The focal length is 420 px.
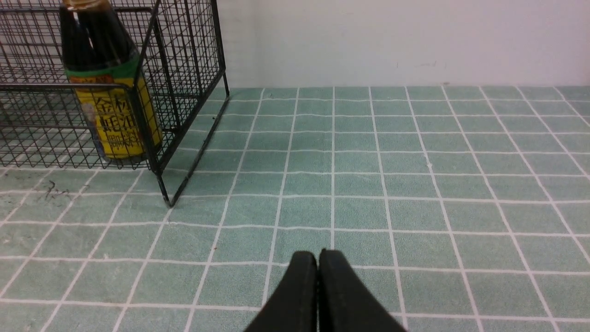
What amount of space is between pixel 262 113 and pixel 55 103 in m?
0.272

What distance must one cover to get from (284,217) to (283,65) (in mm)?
269

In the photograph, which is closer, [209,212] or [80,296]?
[80,296]

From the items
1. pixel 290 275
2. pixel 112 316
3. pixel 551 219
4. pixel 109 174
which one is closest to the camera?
pixel 290 275

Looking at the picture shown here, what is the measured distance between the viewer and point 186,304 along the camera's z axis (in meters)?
0.298

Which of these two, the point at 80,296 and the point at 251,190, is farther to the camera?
the point at 251,190

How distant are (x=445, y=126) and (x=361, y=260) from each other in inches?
9.16

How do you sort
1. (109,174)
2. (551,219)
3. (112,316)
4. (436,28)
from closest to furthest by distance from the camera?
(112,316), (551,219), (109,174), (436,28)

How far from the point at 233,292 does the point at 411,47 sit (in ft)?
1.285

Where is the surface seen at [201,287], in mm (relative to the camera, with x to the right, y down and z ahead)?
(-76, 84, 310)

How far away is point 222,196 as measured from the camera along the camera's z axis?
39.3cm

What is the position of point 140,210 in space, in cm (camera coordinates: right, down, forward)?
(-14.8, 3.3, 38.1)

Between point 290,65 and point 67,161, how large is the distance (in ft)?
0.960

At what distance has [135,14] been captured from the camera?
0.505m

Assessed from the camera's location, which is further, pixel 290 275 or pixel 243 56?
pixel 243 56

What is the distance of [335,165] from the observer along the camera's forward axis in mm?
428

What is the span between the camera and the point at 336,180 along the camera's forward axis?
1.339 feet

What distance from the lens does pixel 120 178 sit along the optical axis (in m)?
0.420

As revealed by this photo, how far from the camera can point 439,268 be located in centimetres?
31.8

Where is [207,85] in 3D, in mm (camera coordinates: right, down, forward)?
(-115, -105, 497)

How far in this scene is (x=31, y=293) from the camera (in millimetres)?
309

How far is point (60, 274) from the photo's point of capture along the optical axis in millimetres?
324

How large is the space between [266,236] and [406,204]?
0.423 feet
